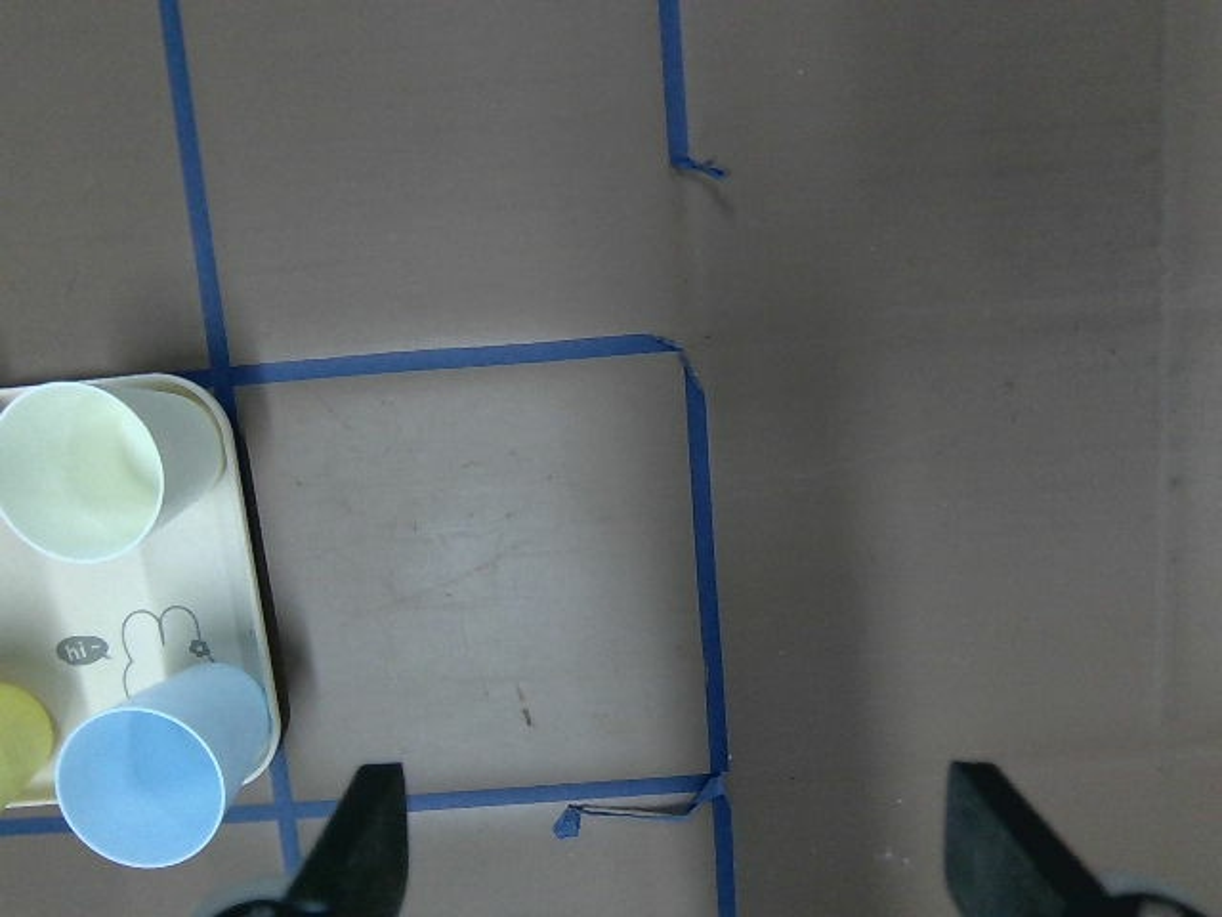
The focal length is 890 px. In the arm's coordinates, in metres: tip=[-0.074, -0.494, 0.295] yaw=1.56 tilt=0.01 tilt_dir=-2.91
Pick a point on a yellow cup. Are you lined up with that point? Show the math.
Yellow cup: at (27, 736)
Going straight down, the gripper lands at: (646, 514)
Offset right in the image ≈ -0.307 m
Offset up in the image ≈ -0.098 m
Image right, in the arm's axes = (cos(yaw), sin(yaw)) = (cos(1.56), sin(1.56)) = (0.011, 1.000)
Image up, in the arm's axes = (-sin(yaw), cos(yaw)) = (-1.000, 0.011)
Move = offset right · image right + offset up · image up = -0.307 · (0.011, 1.000) + (-0.098) · (-1.000, 0.011) = (0.095, -0.308) m
Goal = tip + move = (-0.074, -0.494) + (0.095, -0.308) = (0.021, -0.802) m
Length of the move = √(0.095² + (-0.308)²) = 0.322 m
Lined up (within 0.02 m)? 0.322 ≥ 0.02, so no
